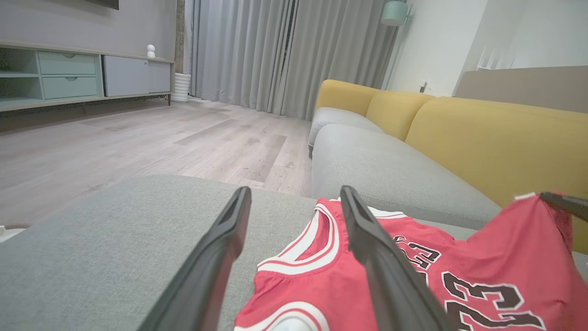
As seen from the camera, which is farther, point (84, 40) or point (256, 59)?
point (256, 59)

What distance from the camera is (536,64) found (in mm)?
1280

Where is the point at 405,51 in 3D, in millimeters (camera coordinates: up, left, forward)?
(1516, -1352, 2693)

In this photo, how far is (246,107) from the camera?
139.28 inches

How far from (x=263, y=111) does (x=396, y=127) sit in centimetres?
221.3

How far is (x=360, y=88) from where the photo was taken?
2590mm

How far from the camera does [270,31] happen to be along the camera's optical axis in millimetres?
3163

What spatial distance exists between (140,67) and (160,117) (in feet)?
1.562

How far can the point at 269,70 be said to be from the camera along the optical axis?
334.7 cm

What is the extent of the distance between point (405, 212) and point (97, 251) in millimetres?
624

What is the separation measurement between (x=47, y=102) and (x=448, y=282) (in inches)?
83.38

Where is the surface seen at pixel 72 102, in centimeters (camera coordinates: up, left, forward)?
(50.7, 152.7, 147.2)

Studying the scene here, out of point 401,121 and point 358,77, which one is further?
point 358,77

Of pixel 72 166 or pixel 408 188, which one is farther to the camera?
pixel 72 166

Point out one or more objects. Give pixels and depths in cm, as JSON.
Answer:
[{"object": "low cabinet", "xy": [69, 76], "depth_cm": 142.1}]

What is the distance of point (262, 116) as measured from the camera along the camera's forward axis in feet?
10.262

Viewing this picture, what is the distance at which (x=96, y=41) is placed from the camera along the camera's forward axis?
6.138ft

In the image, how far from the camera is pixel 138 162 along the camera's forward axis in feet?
3.932
